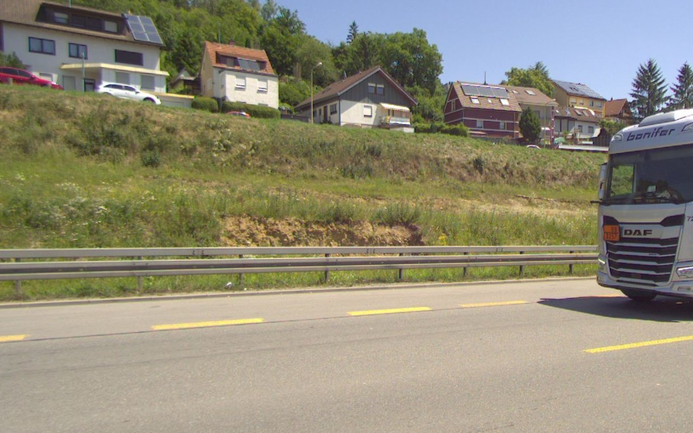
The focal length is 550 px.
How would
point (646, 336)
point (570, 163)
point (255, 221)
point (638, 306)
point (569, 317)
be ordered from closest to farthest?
1. point (646, 336)
2. point (569, 317)
3. point (638, 306)
4. point (255, 221)
5. point (570, 163)

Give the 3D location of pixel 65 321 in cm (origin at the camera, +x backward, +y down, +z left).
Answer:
(-843, 145, 396)

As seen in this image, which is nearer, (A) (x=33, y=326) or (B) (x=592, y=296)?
(A) (x=33, y=326)

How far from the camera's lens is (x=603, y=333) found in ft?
23.3

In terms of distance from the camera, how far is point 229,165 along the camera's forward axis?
3605cm

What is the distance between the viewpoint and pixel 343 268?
15.6m

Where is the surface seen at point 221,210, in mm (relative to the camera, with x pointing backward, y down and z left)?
(-18198, -170, 3896)

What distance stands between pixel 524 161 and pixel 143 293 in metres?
47.3

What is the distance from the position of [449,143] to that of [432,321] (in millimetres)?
43735

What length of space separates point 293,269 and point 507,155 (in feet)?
138

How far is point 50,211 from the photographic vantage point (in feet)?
51.0

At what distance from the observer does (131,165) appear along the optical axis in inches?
1264

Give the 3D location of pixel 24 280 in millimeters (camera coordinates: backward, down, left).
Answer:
(-13406, 1388, 7117)

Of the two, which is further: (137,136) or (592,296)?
(137,136)

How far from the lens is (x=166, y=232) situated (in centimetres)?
1614

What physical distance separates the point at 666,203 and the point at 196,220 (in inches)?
490

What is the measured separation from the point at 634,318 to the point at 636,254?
8.09 ft

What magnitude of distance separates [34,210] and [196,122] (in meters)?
22.7

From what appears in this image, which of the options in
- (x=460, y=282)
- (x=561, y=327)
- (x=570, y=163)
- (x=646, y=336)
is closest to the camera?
(x=646, y=336)

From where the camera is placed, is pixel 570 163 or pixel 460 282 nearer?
pixel 460 282

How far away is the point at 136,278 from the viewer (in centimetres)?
1170

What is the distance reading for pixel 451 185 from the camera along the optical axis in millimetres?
43474

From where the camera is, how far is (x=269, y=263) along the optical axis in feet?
40.9
